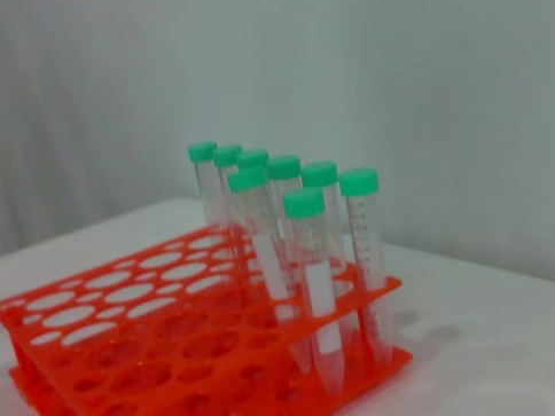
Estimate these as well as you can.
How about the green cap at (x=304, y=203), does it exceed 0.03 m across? No
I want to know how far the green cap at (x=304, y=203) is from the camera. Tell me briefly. Approximately 0.343 m.
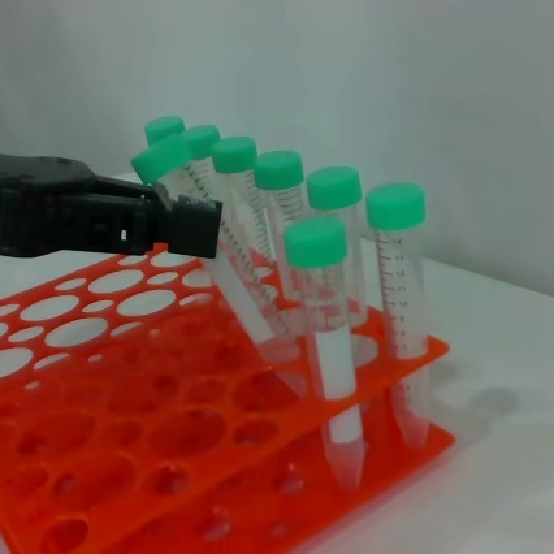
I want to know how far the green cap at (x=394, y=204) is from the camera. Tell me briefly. Approximately 0.274 m.
